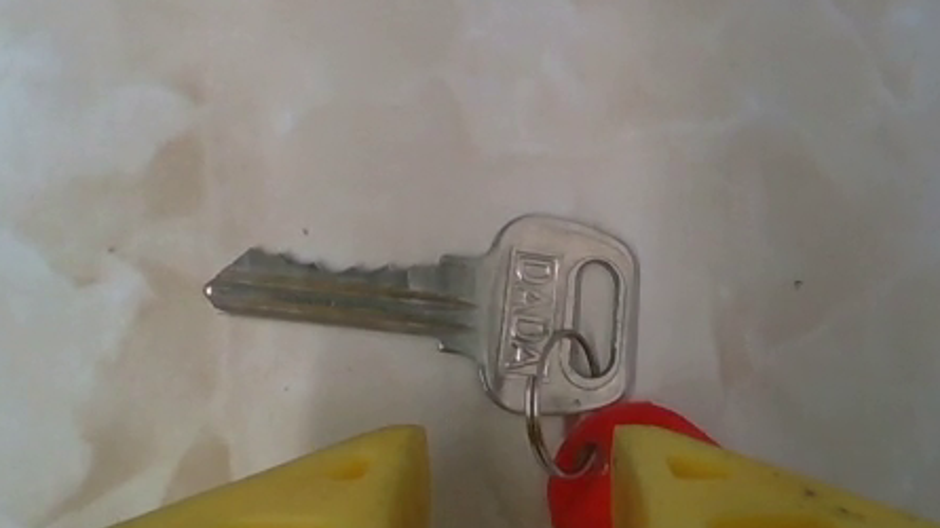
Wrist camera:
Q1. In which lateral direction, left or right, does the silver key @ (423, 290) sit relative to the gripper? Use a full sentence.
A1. For alignment with the silver key @ (423, 290), the direction of travel is left.

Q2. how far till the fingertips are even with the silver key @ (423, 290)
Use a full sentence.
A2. Along the tool axis, the silver key @ (423, 290) sits beyond the tool tip by 1.9 cm.

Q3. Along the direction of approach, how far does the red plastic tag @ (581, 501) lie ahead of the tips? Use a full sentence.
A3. Ignoring sideways offset, the red plastic tag @ (581, 501) is ahead of the fingertips along the tool axis by 0.6 cm.

